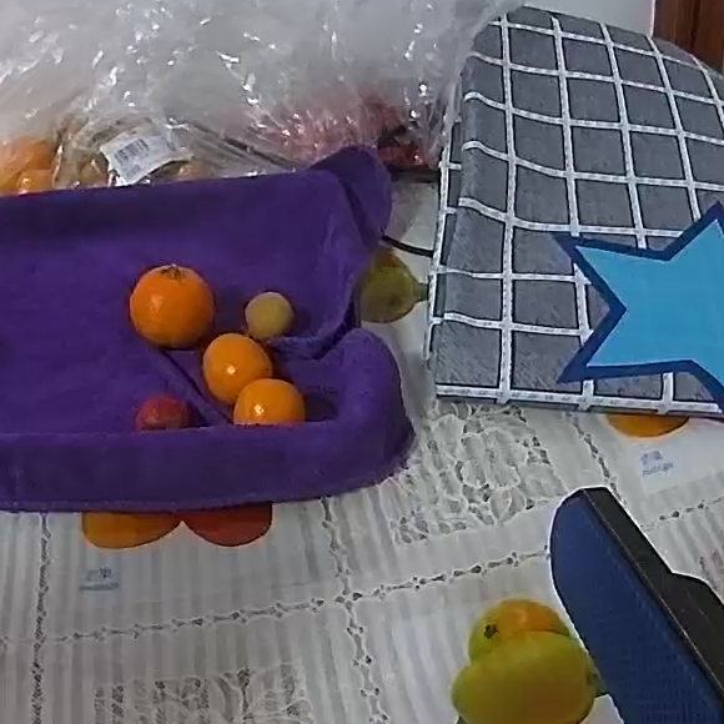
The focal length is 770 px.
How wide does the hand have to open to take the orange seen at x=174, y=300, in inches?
It measures about 1.7 in.

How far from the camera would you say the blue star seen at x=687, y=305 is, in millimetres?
Depth: 355 mm.

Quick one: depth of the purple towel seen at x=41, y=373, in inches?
About 15.4 in.

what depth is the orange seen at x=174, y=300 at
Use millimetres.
Roughly 385 mm.

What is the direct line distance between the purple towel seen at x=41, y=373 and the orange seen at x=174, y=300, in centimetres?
It's about 8.1 cm.

